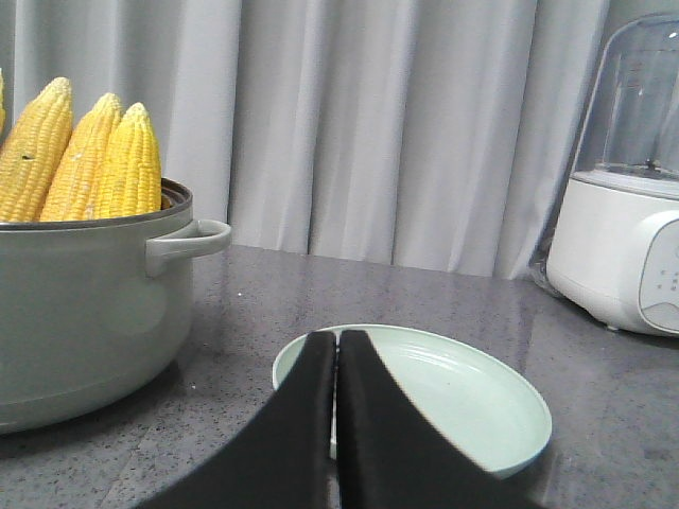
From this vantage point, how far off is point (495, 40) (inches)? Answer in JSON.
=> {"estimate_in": 28.7}
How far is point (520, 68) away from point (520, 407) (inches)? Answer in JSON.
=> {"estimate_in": 19.9}
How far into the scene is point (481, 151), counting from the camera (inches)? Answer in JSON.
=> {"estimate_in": 30.2}
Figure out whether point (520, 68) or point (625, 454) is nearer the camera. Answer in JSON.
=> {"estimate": "point (625, 454)"}
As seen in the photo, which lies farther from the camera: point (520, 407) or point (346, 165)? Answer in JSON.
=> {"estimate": "point (346, 165)"}
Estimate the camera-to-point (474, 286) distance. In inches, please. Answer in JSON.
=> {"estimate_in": 29.9}
